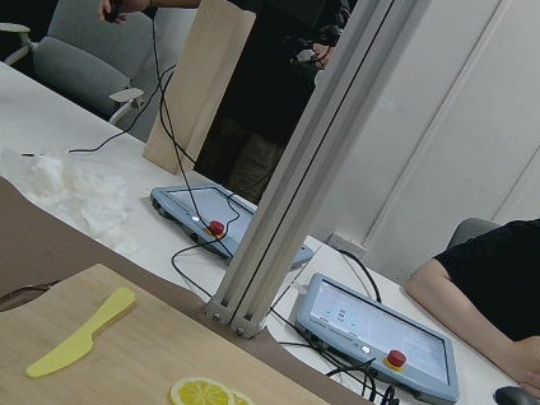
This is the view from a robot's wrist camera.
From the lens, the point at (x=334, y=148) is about 0.607 m away.
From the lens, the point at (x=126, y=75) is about 2.472 m away.
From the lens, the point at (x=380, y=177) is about 2.527 m away.
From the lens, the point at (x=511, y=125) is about 2.336 m away.
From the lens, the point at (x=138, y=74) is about 2.481 m away.
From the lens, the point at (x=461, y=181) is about 2.439 m away.
